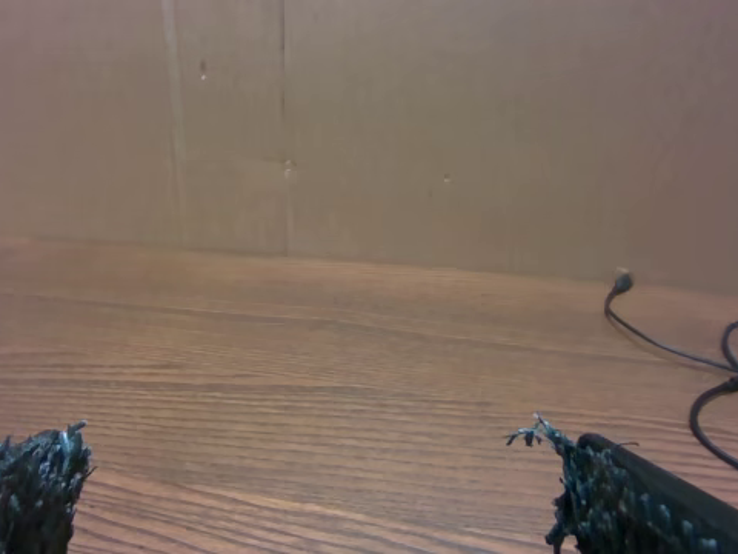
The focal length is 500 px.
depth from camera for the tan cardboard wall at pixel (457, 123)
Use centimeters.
56 cm.
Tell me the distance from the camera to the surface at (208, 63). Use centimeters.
57 cm.
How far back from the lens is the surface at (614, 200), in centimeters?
58 cm.
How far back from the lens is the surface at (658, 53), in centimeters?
52 cm.
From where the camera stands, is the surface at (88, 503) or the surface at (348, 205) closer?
The surface at (88, 503).
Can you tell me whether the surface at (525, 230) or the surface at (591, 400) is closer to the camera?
The surface at (591, 400).
